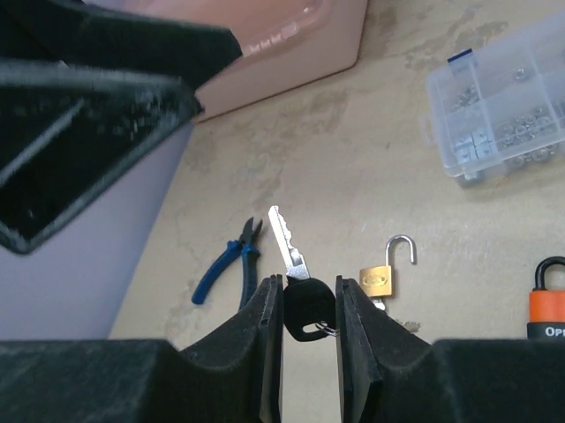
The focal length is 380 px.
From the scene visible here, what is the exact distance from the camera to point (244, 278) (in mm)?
500

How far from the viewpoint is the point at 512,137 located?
12.65 inches

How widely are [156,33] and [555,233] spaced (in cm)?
32.7

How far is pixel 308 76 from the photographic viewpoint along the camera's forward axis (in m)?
0.59

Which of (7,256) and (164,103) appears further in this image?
(7,256)

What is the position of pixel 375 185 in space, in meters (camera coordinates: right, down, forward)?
(0.111, -0.031, 0.448)

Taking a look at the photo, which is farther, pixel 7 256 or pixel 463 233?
pixel 7 256

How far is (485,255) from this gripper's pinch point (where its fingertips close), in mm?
253

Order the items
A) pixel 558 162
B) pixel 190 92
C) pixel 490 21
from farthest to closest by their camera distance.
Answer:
pixel 490 21, pixel 558 162, pixel 190 92

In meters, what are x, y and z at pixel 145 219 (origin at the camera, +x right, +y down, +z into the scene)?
(-0.263, 0.016, 0.767)

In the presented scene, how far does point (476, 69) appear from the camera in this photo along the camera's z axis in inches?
14.79

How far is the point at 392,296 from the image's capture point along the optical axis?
374mm

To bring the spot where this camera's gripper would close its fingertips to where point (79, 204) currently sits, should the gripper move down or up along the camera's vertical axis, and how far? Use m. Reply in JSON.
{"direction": "up", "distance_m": 0.031}

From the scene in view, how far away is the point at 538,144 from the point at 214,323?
0.43 meters

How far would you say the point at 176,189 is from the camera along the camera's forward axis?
758 millimetres

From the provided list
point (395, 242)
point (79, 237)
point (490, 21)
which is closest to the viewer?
point (395, 242)

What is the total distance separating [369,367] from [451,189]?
0.35m

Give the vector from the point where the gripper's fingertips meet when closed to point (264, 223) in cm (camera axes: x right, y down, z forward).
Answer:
(-3.6, -1.1, 40.0)

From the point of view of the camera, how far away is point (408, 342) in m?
0.08

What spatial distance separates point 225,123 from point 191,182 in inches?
5.11

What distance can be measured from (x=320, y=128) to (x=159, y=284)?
0.37 m

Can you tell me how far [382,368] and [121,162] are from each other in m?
0.11

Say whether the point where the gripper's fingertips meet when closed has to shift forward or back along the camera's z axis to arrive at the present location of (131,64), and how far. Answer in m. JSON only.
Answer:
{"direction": "forward", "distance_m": 0.042}

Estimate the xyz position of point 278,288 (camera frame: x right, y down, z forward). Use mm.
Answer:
(-1, 26, 130)

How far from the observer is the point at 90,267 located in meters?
0.70

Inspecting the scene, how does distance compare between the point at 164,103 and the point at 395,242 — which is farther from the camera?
the point at 395,242

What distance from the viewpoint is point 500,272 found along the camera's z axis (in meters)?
0.32
